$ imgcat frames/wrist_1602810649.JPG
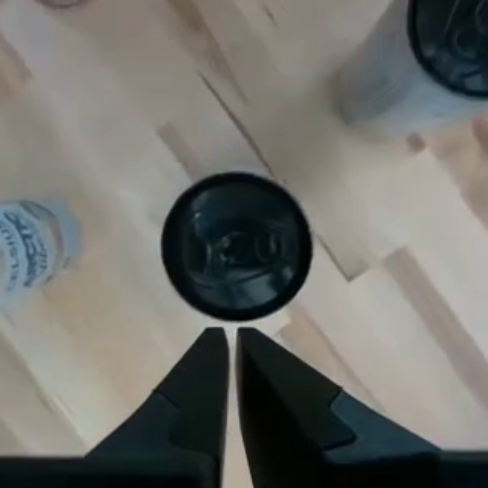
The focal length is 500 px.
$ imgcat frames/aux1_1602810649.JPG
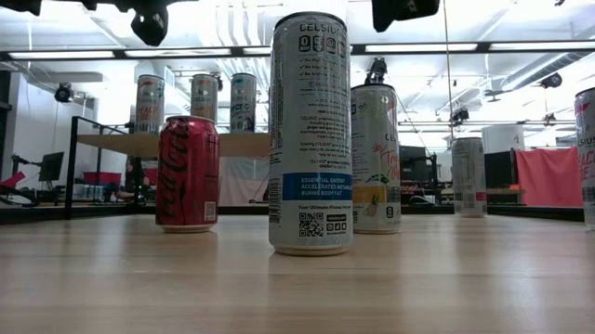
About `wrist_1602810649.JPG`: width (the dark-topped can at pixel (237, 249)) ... 5 cm.
